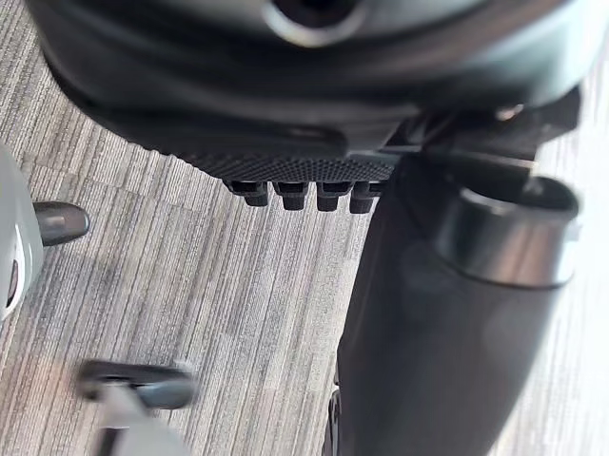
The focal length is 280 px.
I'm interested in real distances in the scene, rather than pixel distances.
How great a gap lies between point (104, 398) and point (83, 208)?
0.343m

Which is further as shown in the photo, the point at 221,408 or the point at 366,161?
the point at 221,408

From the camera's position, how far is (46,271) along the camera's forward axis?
1.607 ft

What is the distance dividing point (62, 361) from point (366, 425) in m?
0.653

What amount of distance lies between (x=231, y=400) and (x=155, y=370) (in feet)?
0.541

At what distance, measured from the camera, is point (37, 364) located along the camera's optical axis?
19.21 inches

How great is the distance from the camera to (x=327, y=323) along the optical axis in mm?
660

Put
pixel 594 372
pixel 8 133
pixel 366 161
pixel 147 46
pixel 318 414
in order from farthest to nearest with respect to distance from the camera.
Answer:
pixel 594 372 → pixel 318 414 → pixel 8 133 → pixel 366 161 → pixel 147 46

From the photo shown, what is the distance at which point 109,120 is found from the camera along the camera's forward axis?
55 mm

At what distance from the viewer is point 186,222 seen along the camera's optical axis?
0.560 meters

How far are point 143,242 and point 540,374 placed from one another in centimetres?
116.4

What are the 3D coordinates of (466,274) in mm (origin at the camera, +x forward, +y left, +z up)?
(52, -27, -6)

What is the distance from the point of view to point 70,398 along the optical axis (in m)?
0.504

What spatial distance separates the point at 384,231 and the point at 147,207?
0.587 m

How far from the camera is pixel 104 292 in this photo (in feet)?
1.702

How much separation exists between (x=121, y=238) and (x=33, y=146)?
0.208 meters

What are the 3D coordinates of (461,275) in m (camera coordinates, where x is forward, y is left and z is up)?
(0.052, -0.027, -0.006)

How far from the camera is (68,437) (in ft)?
1.650

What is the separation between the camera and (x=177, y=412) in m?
0.562

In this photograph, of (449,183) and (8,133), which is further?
(8,133)

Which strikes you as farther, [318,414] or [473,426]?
[318,414]

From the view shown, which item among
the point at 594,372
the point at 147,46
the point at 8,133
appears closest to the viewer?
the point at 147,46

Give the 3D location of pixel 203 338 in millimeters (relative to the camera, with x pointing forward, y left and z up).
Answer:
(574, 230, -195)
